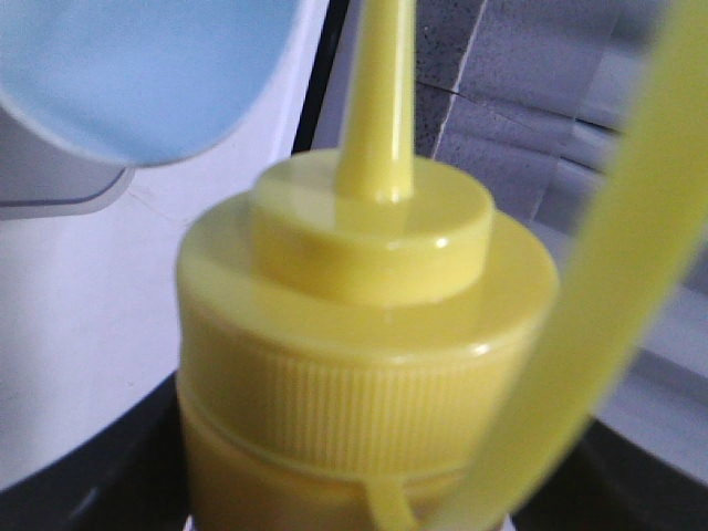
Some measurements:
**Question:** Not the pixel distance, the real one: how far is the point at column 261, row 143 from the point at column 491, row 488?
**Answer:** 0.291 m

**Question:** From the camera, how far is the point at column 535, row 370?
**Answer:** 0.076 m

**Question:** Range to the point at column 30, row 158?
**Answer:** 0.170 m

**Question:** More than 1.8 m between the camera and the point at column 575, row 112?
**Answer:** no

